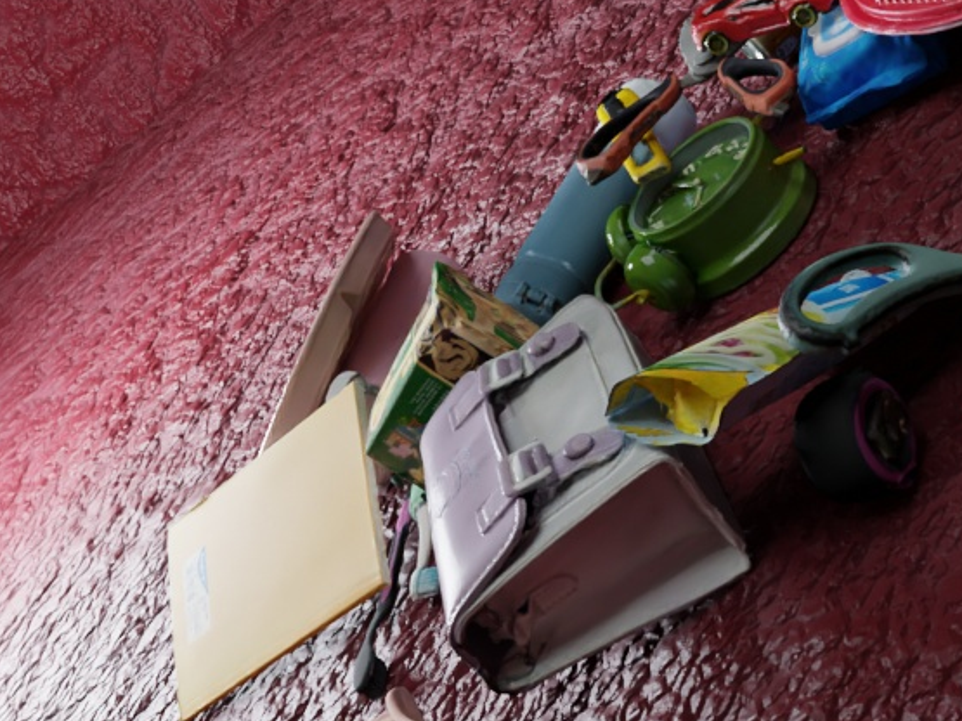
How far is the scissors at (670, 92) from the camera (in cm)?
104.2
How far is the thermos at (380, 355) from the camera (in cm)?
113.5
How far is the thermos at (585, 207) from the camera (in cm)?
110.1
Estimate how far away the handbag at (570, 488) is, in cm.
81.9
